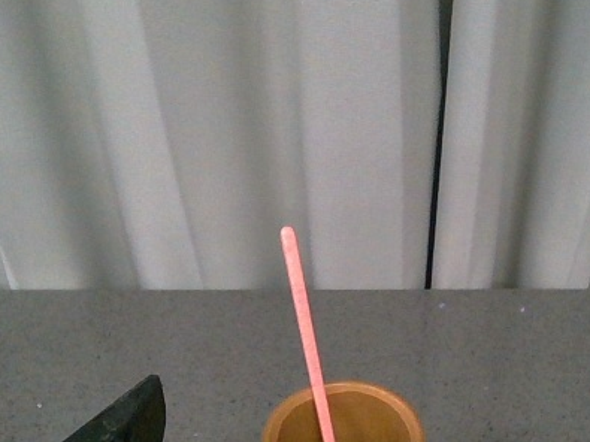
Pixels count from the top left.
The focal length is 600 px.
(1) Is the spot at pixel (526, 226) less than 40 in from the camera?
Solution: yes
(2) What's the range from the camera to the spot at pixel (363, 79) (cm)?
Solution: Roughly 52.9 cm from the viewpoint.
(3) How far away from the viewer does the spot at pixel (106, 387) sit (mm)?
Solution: Estimated at 521 mm.
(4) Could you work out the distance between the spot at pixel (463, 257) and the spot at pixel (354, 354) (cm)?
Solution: Close to 16.5 cm.
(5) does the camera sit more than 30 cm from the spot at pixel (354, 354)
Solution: yes
